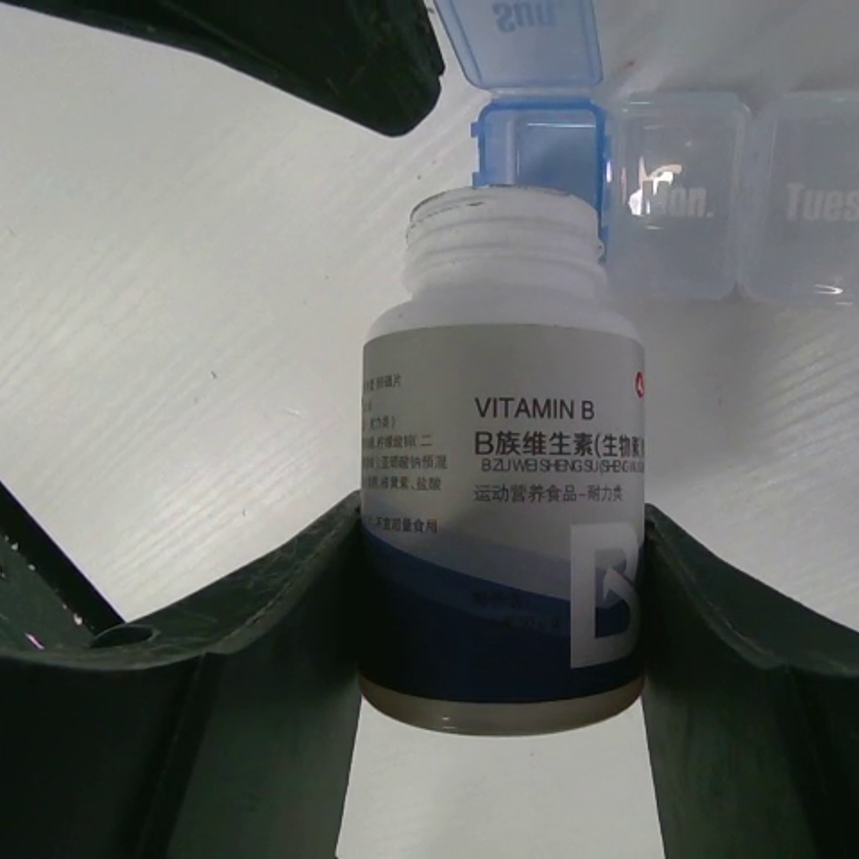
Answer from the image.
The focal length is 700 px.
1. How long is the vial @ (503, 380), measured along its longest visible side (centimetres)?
8.3 centimeters
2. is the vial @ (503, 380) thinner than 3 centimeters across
nope
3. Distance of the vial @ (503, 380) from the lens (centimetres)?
10.3 centimeters
